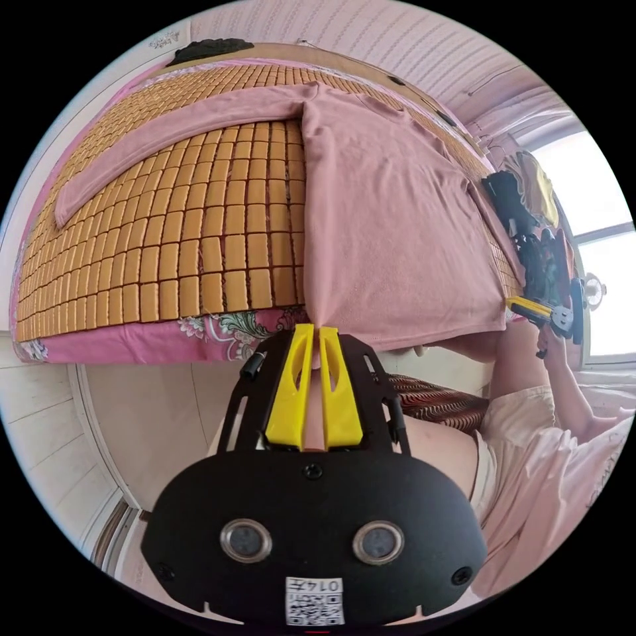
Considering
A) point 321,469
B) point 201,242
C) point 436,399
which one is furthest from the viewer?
point 436,399

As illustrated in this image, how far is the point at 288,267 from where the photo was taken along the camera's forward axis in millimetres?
197

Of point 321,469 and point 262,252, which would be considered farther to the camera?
point 262,252

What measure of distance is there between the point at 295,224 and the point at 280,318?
0.11 metres

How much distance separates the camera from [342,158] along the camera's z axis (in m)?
0.20

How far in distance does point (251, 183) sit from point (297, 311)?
0.581ft

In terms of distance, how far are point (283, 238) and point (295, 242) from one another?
0.01 metres

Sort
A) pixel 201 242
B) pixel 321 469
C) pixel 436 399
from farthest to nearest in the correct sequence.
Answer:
pixel 436 399 > pixel 201 242 > pixel 321 469

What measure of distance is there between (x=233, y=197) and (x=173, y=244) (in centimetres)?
9.0

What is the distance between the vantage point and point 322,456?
50 mm

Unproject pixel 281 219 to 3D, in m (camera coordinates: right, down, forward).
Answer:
(-0.045, -0.124, 0.197)

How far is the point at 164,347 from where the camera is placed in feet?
0.56

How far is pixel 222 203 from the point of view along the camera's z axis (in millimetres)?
176

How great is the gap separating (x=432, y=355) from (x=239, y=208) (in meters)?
1.23

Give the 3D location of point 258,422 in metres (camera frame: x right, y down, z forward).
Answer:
(-0.024, 0.038, 0.064)

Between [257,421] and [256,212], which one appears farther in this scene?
[256,212]

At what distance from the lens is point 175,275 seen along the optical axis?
159 millimetres

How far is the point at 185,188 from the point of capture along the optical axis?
15.9cm

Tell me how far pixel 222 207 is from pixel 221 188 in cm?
3.2

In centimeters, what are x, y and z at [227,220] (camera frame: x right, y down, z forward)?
(-10.5, -11.9, 17.7)

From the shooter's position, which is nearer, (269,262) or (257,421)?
(257,421)

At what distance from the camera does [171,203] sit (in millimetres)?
154

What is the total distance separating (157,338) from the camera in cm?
16.1
